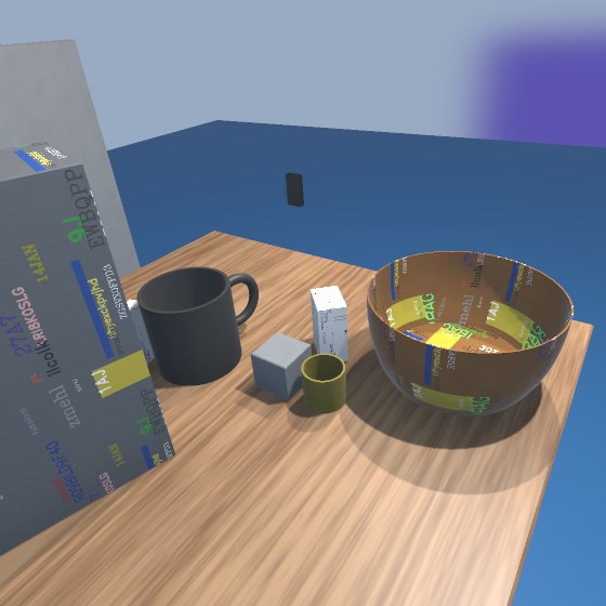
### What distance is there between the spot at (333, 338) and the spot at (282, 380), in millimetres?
64

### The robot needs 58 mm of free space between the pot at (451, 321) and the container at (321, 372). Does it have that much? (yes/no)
no

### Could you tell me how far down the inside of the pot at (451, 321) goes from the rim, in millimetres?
72

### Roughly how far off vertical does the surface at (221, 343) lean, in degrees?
0

